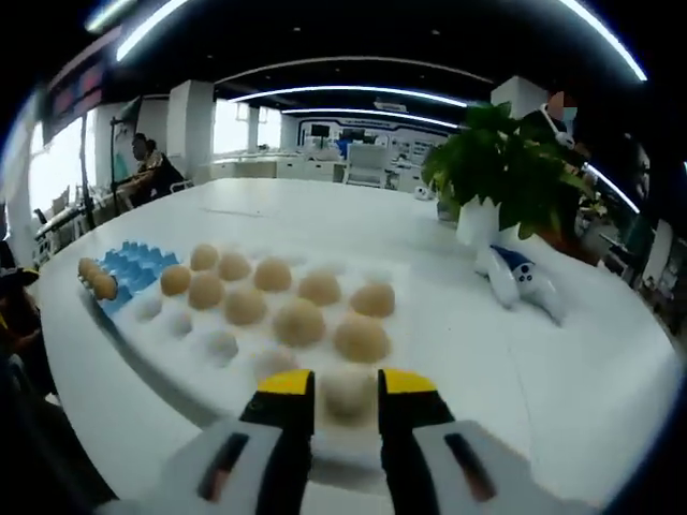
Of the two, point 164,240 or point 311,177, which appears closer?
point 164,240

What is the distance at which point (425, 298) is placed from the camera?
285 mm

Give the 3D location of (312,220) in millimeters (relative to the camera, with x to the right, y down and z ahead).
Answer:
(-81, -106, 525)

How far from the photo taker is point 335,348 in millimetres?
156

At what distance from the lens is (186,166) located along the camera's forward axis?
3.15m

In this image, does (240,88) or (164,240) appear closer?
(164,240)

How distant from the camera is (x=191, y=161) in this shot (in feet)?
10.64

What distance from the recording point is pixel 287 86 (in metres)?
4.00

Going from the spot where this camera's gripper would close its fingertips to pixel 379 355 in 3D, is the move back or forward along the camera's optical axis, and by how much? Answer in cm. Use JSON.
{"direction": "forward", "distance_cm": 2.4}

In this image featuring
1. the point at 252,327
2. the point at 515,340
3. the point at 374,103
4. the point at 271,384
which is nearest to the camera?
the point at 271,384

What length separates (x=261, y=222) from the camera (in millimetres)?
496

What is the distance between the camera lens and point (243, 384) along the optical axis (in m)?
0.12

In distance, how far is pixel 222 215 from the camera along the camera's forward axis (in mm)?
533

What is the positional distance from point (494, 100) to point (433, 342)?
4.06 meters

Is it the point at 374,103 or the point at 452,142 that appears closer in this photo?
the point at 452,142

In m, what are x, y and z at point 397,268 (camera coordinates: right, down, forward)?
(0.062, 0.004, 0.273)

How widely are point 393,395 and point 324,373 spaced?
2.75 inches

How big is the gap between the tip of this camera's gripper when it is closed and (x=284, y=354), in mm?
61

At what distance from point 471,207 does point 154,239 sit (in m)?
0.70

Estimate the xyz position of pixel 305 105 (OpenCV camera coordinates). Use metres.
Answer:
(-1.335, -5.138, 5.846)

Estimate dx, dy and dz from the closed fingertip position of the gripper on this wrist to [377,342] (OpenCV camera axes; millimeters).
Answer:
(10, 0, 26)

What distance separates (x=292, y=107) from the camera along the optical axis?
5930 mm

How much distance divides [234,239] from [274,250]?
0.569ft

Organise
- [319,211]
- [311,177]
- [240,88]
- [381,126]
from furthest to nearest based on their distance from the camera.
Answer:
[381,126], [240,88], [311,177], [319,211]

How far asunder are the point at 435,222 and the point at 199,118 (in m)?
4.79

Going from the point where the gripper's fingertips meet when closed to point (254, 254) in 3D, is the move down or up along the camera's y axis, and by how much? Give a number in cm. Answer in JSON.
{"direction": "up", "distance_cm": 6.9}

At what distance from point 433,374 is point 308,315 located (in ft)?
0.41
